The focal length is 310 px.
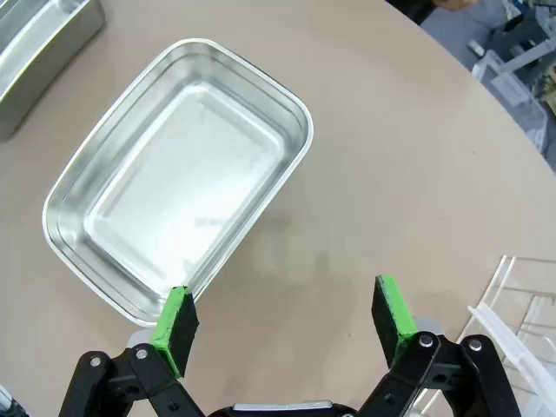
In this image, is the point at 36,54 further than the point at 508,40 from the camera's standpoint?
No

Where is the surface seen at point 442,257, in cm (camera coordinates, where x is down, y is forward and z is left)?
(4.1, 27.1, -15.6)

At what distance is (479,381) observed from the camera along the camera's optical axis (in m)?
0.068

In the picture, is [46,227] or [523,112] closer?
[46,227]

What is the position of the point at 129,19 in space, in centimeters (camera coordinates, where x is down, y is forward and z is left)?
(-19.6, 25.0, 14.9)

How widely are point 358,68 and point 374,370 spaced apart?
28.3 cm

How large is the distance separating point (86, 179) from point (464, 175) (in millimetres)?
344

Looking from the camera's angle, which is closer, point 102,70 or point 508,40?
point 102,70

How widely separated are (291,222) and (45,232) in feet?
0.612

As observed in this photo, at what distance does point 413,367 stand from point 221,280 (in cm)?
18.5

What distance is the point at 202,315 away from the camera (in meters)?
0.238

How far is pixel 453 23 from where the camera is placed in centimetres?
139.8

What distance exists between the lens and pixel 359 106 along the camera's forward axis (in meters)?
0.272

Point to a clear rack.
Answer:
[512,304]

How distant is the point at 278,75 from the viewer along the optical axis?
264mm

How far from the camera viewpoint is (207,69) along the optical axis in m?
0.240

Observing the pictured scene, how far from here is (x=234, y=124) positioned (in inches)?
10.02

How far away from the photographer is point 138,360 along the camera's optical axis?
0.085 m
